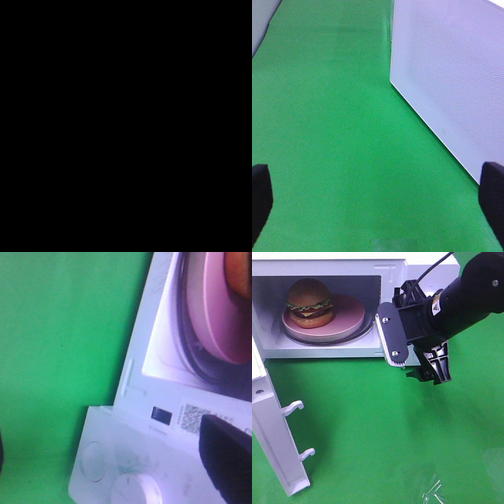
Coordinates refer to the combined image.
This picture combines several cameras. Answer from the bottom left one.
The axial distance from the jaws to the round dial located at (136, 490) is 4 cm.
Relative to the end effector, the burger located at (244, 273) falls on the right.
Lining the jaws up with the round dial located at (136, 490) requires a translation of 3 cm right and 8 cm down.
